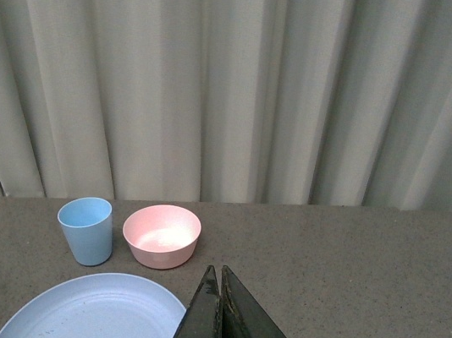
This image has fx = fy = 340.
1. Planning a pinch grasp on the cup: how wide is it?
0.068 m.
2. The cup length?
0.103 m.
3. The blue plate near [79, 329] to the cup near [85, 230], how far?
0.129 m.
